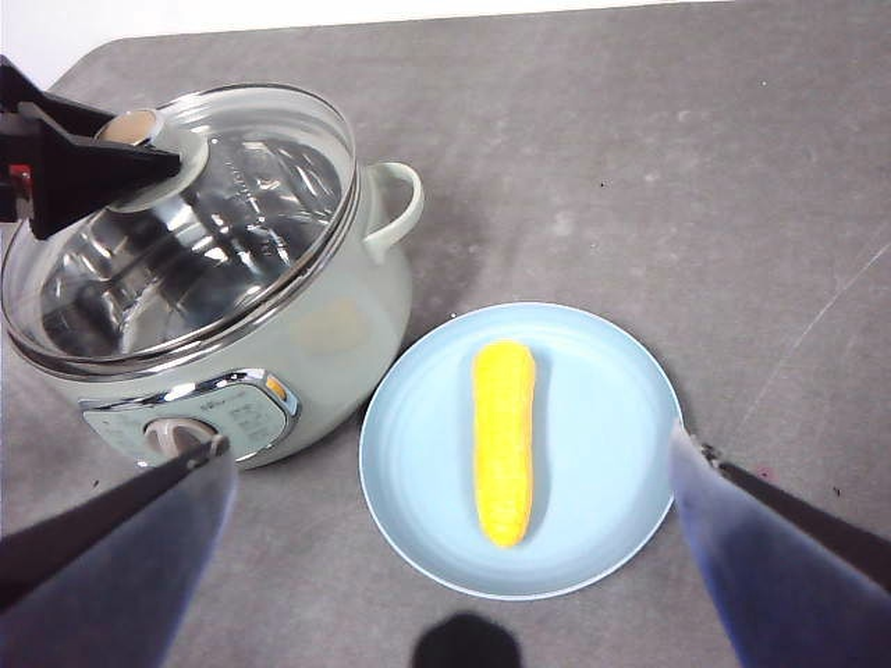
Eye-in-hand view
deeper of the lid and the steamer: lid
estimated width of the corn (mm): 35
